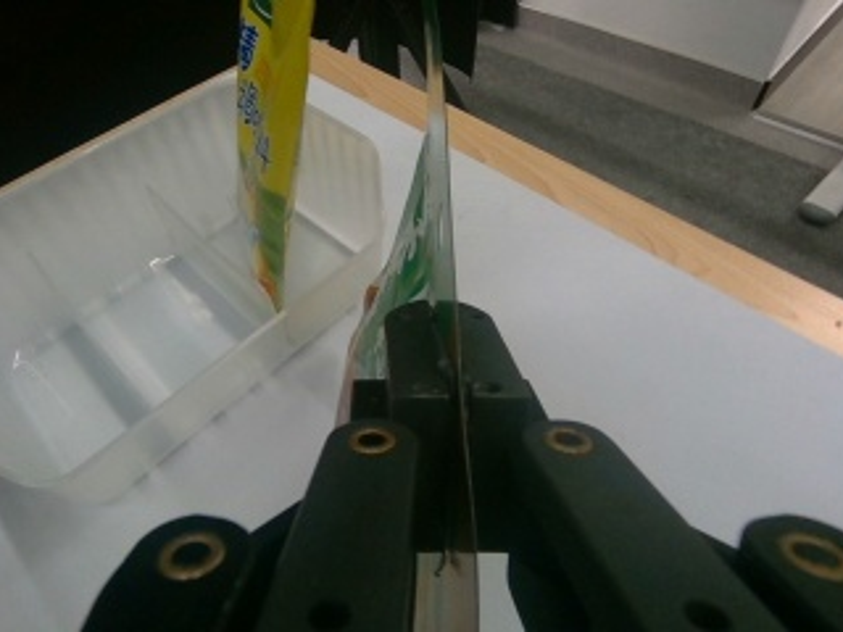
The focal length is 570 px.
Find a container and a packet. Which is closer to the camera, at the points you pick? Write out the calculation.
Container: pixel (82, 327), depth ≈ 35.9 cm
Packet: pixel (262, 190), depth ≈ 26.4 cm
Depths: 26.4 < 35.9
Closer: packet
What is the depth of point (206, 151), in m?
0.368
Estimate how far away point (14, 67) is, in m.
1.095
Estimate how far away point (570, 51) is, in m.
1.694
